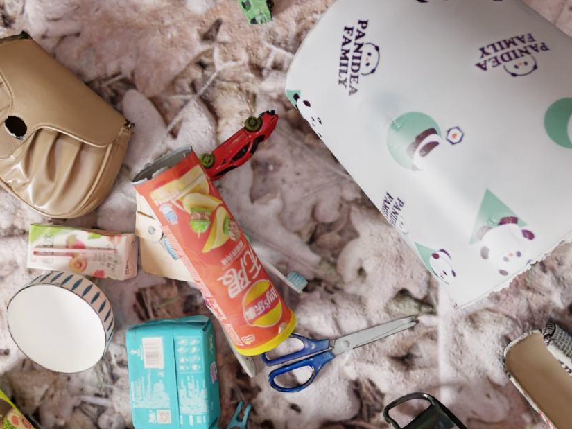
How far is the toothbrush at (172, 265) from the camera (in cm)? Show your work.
Opposite edges: (136, 200), (306, 285)
Actual span across the line of sight ~ 20.9 cm
Span in pixels = sqrt((306 - 136)**2 + (285 - 200)**2) = 190 px
Focal length ~ 640 px
Depth = focal length * actual span / span in pixels = 640 * 20.9 / 190 = 70.4 cm
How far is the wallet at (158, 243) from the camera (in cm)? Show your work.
Opposite edges: (137, 193), (190, 282)
Actual span across the line of sight ~ 11.3 cm
Span in pixels = sqrt((190 - 137)**2 + (282 - 193)**2) = 104 px
Depth = focal length * actual span / span in pixels = 640 * 11.3 / 104 = 69.5 cm
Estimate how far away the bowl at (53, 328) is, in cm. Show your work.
Opposite edges: (7, 322), (114, 322)
Actual span across the line of sight ~ 11.9 cm
Span in pixels = 114 - 7 = 107 px
Depth = focal length * actual span / span in pixels = 640 * 11.9 / 107 = 71.2 cm
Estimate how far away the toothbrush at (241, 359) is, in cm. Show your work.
Opposite edges: (161, 242), (255, 374)
Actual span across the line of sight ~ 17.7 cm
Span in pixels = sqrt((255 - 161)**2 + (374 - 242)**2) = 162 px
Depth = focal length * actual span / span in pixels = 640 * 17.7 / 162 = 69.9 cm
